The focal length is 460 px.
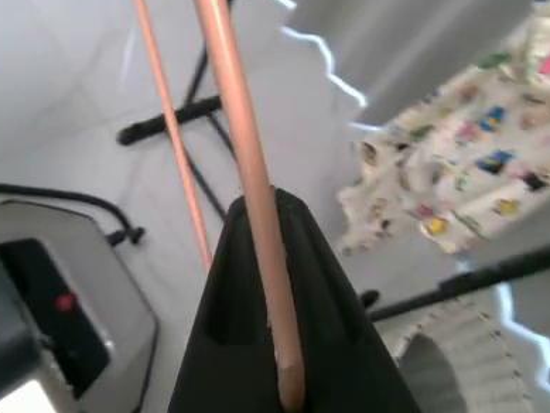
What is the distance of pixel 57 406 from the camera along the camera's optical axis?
0.28 m

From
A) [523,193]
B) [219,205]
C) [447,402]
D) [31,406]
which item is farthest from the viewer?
[219,205]

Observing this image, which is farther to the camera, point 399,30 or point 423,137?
point 399,30

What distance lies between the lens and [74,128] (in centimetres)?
118.1

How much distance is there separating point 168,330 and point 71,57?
0.82 m

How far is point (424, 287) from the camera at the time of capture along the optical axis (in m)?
1.43

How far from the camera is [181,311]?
1.11 m

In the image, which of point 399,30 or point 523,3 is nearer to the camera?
point 523,3

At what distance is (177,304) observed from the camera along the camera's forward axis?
111.1cm

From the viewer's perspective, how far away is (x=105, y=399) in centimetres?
73.5

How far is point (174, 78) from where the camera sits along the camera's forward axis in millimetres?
1379

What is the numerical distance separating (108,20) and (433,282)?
1.28 metres

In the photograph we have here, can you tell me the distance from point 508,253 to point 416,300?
63.6 cm

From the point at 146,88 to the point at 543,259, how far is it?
1.08 metres

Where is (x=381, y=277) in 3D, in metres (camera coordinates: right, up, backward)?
(0.308, -0.211, -1.387)

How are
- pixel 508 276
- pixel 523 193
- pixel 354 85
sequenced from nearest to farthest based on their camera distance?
pixel 523 193
pixel 508 276
pixel 354 85

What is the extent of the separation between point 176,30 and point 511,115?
1.15 meters

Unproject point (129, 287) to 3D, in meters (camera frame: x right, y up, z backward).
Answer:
(-0.274, -0.153, -0.835)

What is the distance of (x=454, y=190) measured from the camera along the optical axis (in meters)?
0.60

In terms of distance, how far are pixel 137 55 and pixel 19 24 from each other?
34.1 cm

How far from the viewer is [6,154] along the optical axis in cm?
107.2

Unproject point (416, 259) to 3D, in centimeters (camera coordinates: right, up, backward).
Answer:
(43.2, -16.4, -146.3)

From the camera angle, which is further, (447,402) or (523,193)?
(447,402)
